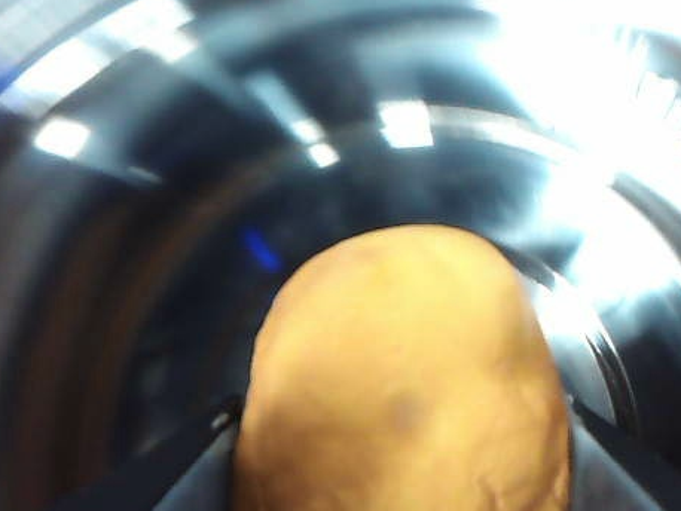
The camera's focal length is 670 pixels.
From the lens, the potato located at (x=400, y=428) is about 3.7 inches away.
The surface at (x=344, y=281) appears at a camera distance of 4.3 inches.
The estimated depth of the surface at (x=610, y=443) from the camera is 3.8 inches.
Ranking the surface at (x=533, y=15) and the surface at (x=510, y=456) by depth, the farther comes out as the surface at (x=533, y=15).
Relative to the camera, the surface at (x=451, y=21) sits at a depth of 5.8 inches.
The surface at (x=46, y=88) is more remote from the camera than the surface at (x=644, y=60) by 1.2 inches.
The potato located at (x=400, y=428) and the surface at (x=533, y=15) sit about 3.6 inches from each other.
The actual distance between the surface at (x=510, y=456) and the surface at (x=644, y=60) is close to 3.4 inches.
